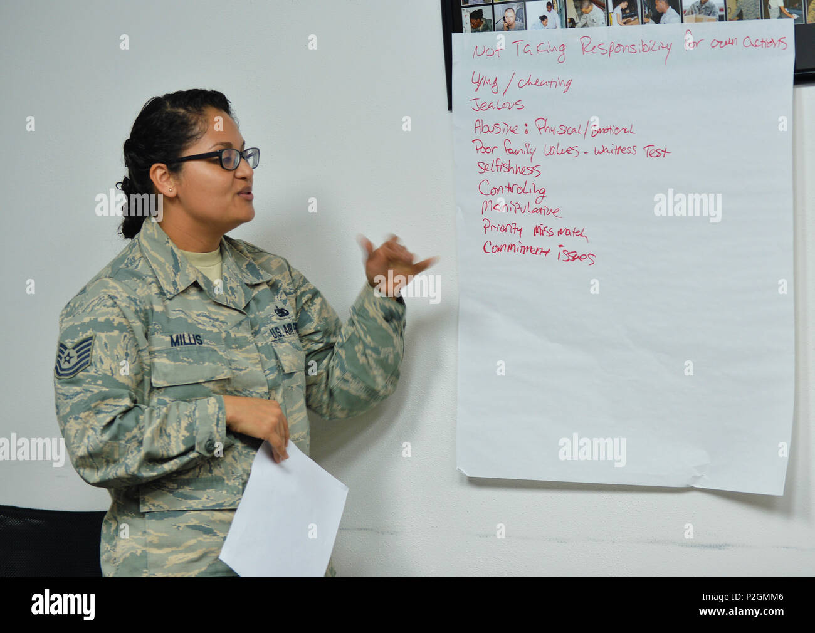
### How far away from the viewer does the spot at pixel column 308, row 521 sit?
1.76 meters

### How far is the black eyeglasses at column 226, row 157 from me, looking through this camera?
1.78 meters

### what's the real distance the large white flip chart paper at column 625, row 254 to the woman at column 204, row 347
0.79 meters

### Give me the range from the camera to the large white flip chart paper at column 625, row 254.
1.96 meters

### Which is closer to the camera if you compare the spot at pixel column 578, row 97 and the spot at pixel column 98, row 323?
the spot at pixel column 98, row 323

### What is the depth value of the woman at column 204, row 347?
1.74 meters

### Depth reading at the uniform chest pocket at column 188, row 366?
1.71 meters

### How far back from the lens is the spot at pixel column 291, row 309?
1.89 meters

